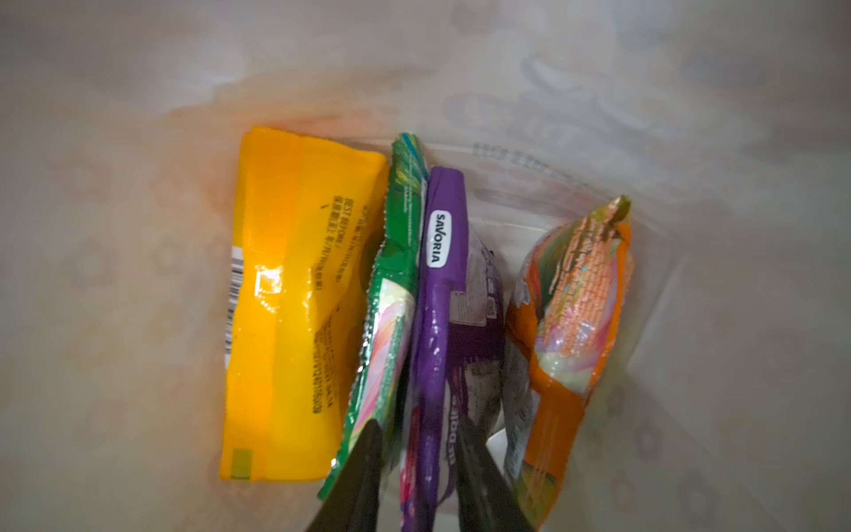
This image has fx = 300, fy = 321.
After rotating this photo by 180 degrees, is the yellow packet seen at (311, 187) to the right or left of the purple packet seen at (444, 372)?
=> right
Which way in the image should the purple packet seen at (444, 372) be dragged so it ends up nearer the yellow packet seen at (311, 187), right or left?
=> left
